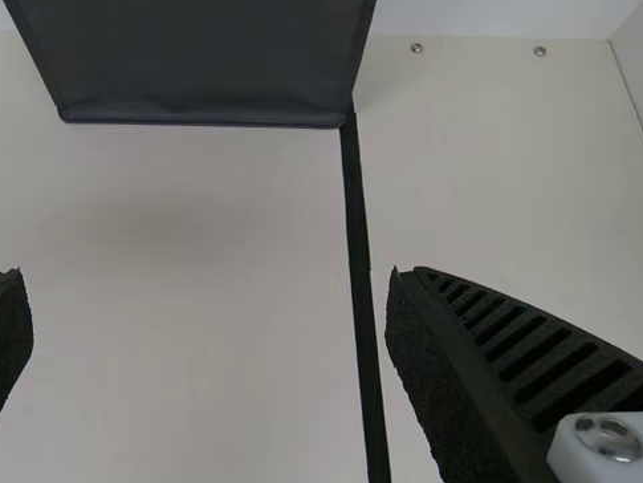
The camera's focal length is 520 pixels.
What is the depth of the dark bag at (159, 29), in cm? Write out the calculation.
Real span ≈ 29.4 cm
Endpoints: (19, 29), (367, 29)
Span in pixels = 367 - 19 = 348 px
Depth = focal length · real span / span in pixels = 520 · 29.4 / 348 = 43.9 cm
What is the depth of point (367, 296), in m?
0.465
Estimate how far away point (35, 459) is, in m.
0.401
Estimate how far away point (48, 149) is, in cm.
52.2
